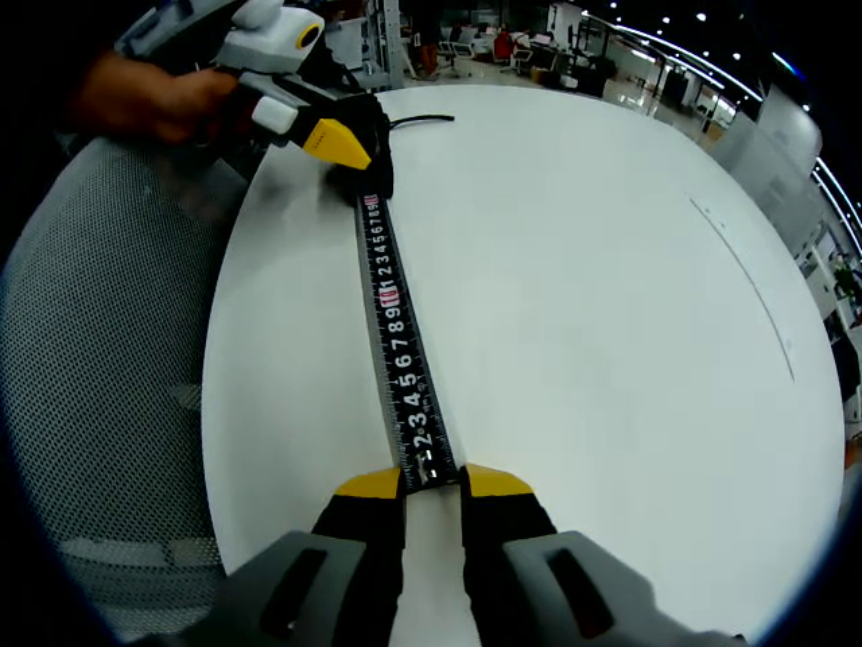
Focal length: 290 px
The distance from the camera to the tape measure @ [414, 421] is 0.12m.
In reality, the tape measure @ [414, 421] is 0.03m wide.
